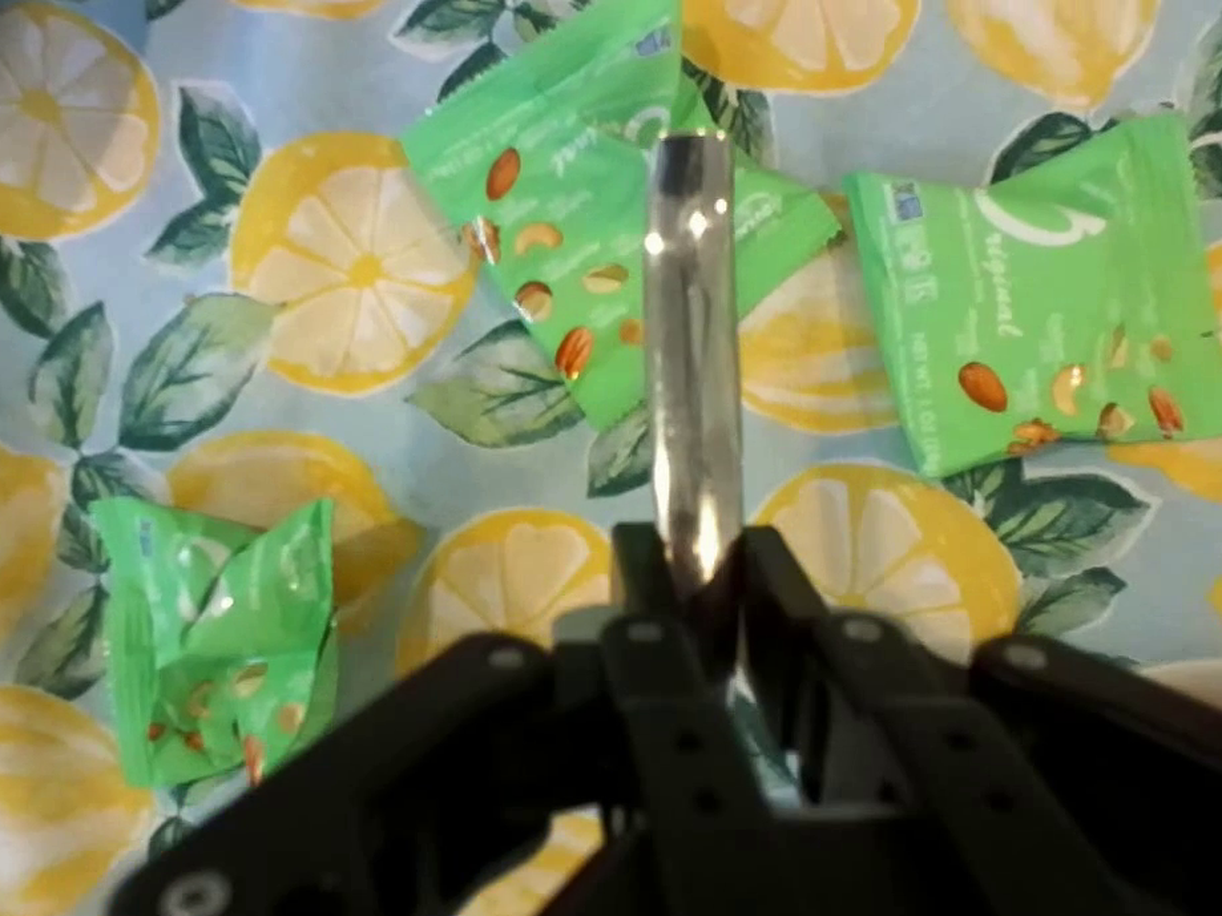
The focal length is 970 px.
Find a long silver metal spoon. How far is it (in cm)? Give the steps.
Position in the image: (694, 333)
Edge pixels: (684, 134), (700, 631)
Apparent size = √((700 - 684)² + (631 - 134)²) = 497 px
Actual size ≈ 8.1 cm
Distance from the camera = focal length × actual size / apparent size = 970 × 8.1 / 497 = 15.8 cm
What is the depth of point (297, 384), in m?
0.288
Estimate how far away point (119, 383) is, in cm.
29.4
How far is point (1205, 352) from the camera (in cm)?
26.7
